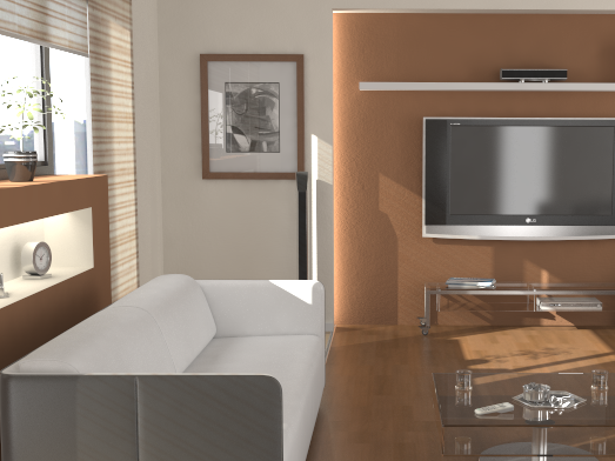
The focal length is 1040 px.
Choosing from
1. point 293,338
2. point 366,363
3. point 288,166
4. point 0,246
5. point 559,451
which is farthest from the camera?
point 288,166

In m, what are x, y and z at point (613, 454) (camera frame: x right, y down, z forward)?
(1.19, 0.88, 3.96)

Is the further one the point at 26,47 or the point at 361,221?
the point at 361,221

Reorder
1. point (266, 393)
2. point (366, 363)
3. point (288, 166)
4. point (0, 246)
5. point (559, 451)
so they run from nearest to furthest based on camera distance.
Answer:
point (266, 393)
point (559, 451)
point (0, 246)
point (366, 363)
point (288, 166)

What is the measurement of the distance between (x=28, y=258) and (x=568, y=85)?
162 inches

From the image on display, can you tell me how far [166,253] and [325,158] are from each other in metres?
1.34

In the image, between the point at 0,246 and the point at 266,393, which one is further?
the point at 0,246

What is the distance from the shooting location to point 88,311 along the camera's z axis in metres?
5.45

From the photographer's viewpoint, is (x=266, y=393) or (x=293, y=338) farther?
(x=293, y=338)

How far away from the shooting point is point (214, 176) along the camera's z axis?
7579 mm

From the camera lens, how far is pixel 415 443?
477 centimetres

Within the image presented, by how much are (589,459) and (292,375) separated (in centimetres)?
135

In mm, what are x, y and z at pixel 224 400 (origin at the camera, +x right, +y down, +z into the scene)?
(-263, 540, 3329)

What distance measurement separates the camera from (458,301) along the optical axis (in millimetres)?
7794

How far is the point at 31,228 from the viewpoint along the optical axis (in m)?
5.35

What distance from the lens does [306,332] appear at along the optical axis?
5.50 metres

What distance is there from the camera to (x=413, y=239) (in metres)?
7.78

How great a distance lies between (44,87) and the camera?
5.77 metres

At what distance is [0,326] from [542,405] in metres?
2.22

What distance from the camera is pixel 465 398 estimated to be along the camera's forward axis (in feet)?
14.5

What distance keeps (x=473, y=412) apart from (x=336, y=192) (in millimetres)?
3782

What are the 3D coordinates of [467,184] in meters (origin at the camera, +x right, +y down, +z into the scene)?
(1.18, -0.34, 7.62)

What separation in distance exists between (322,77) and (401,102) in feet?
2.10
